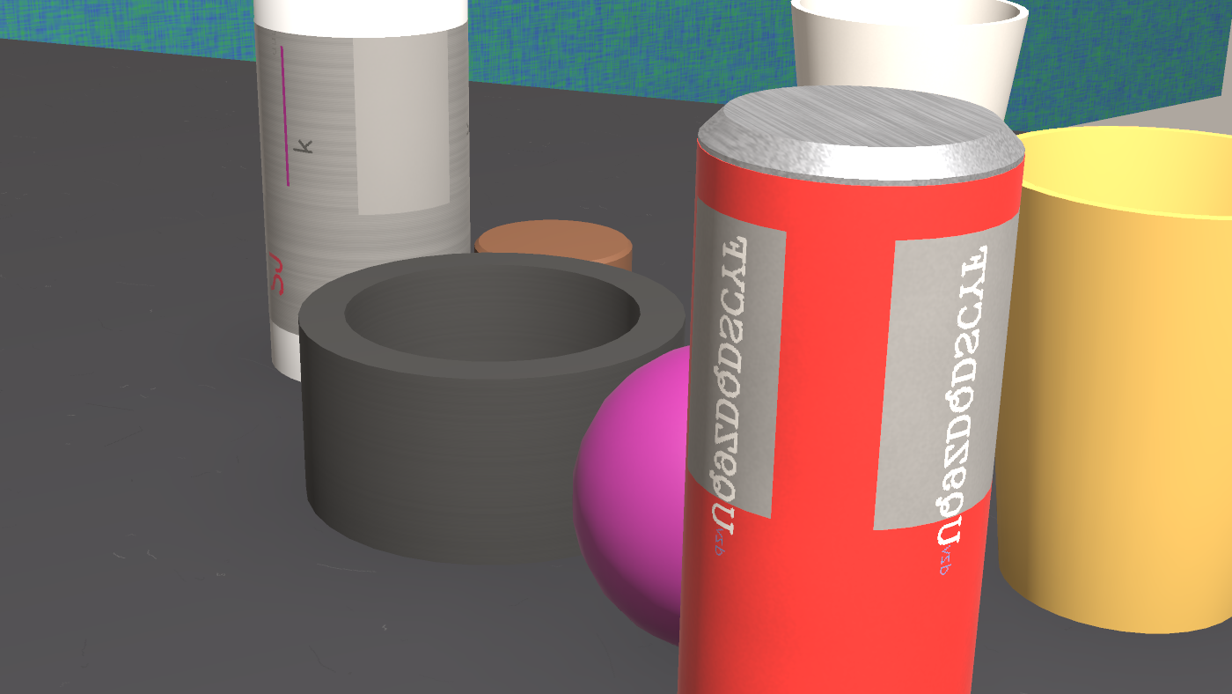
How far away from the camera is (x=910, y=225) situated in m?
0.268

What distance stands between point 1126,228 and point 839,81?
254mm

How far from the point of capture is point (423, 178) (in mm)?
516

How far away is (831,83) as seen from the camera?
0.608 meters

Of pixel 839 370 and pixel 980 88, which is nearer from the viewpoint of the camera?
pixel 839 370

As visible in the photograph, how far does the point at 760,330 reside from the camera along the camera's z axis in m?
0.279

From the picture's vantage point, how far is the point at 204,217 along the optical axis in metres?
0.700

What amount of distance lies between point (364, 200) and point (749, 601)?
250 millimetres

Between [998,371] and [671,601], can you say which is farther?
[671,601]

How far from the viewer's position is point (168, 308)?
0.598 m

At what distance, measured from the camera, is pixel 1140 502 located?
38.7cm

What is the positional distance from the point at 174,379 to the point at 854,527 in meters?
0.306

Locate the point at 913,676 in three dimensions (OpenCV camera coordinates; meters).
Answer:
(0.050, 0.055, 0.297)

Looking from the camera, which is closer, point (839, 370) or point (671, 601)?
point (839, 370)

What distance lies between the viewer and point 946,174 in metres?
0.267

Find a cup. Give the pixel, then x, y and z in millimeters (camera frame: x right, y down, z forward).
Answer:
(1120,380), at (107, 7, 376)

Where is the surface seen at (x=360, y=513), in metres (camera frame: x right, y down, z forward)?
(-0.063, 0.041, 0.433)

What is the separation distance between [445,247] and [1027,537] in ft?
0.666
